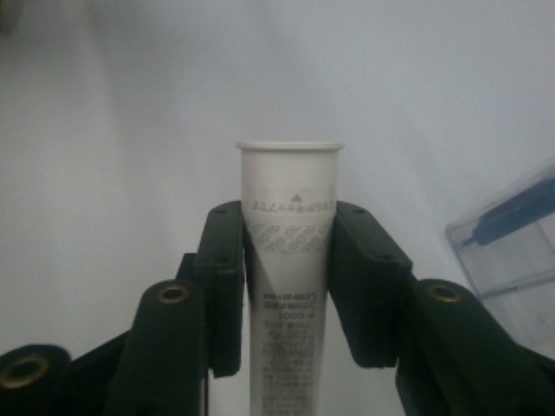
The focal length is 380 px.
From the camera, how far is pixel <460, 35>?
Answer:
Close to 29.2 cm.
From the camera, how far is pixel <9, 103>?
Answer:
Close to 21.9 cm.
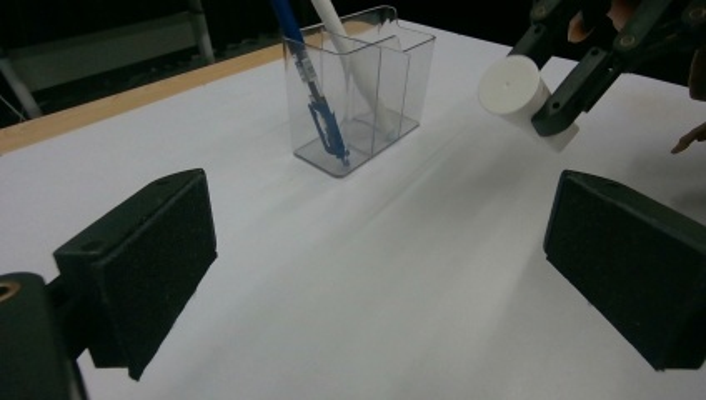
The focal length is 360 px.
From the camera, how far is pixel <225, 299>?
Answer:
Close to 21.2 cm.
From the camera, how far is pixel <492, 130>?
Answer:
Close to 36.5 cm.
